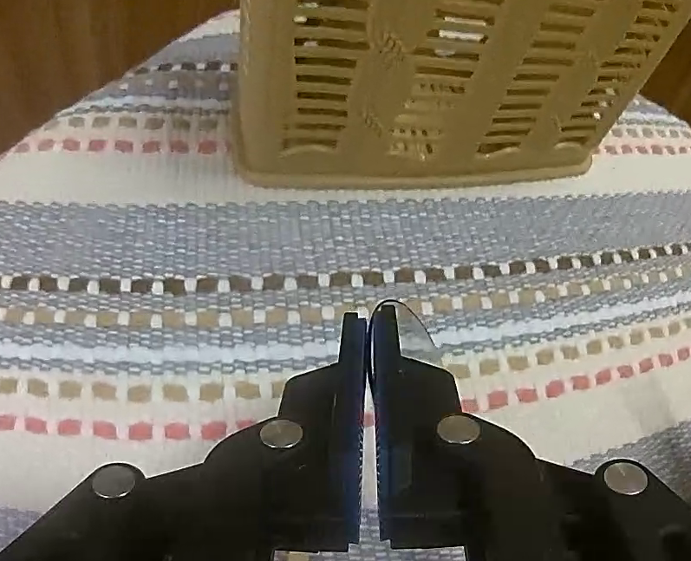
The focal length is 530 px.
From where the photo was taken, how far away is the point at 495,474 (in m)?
0.072

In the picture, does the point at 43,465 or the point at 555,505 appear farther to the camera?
the point at 43,465

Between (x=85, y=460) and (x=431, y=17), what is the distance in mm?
189

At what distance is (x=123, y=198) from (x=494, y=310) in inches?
6.38

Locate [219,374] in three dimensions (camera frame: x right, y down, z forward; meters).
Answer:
(-0.044, 0.034, 0.185)

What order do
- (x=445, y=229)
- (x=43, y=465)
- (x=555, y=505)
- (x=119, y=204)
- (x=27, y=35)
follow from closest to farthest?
(x=555, y=505)
(x=43, y=465)
(x=119, y=204)
(x=445, y=229)
(x=27, y=35)

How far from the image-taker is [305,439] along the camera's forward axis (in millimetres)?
87

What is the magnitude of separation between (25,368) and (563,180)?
261mm

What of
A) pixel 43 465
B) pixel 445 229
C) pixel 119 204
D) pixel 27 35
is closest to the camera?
pixel 43 465

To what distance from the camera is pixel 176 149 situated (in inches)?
8.92

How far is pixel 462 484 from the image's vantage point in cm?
7.5

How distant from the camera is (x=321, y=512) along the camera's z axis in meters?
0.074

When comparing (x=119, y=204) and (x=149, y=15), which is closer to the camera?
(x=119, y=204)

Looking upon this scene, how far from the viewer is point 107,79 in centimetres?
36.5

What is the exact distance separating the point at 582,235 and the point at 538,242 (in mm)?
27

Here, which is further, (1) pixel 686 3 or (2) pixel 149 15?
(2) pixel 149 15

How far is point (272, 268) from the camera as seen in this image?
20.7 centimetres

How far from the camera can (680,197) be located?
266 mm

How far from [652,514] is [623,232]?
218 mm

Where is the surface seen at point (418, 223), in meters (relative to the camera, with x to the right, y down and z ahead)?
(0.032, -0.025, 0.229)

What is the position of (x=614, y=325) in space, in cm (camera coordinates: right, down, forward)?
(12.0, 2.4, 21.9)

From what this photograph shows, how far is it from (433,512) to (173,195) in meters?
0.180

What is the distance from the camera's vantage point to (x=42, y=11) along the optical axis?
296 millimetres
